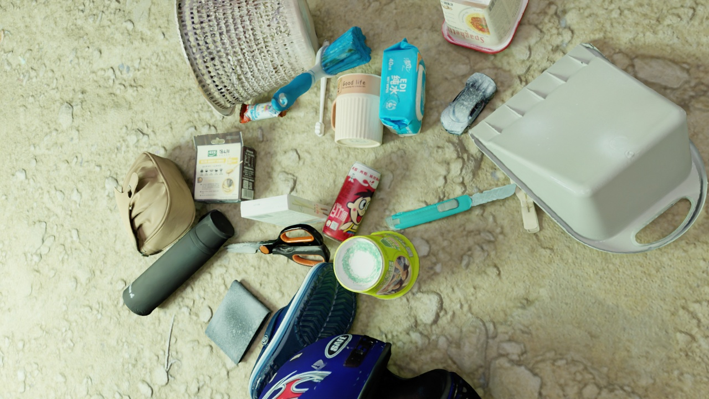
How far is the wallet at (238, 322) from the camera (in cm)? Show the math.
Edge pixels: (253, 294), (219, 349)
Actual span parallel to the image plane ≈ 11.5 cm
Span in the image = √((253 − 219)² + (349 − 294)²) = 65 px
Focal length ≈ 510 px
Distance from the camera = focal length × actual span / span in the image = 510 × 11.5 / 65 = 90.2 cm
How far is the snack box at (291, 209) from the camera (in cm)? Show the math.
Edge pixels: (240, 214), (330, 207)
Actual span parallel to the image plane ≈ 14.6 cm
Span in the image = √((330 − 240)² + (214 − 207)²) = 90 px
Distance from the camera = focal length × actual span / span in the image = 510 × 14.6 / 90 = 82.7 cm
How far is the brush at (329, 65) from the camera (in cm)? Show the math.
Edge pixels: (270, 102), (367, 46)
Actual span parallel to the image plane ≈ 16.9 cm
Span in the image = √((367 − 270)² + (102 − 46)²) = 112 px
Distance from the camera = focal length × actual span / span in the image = 510 × 16.9 / 112 = 77.0 cm
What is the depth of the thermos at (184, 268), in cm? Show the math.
Edge pixels: (129, 309), (227, 218)
Actual span parallel to the image plane ≈ 25.5 cm
Span in the image = √((227 − 129)² + (309 − 218)²) = 134 px
Distance from the camera = focal length × actual span / span in the image = 510 × 25.5 / 134 = 97.1 cm
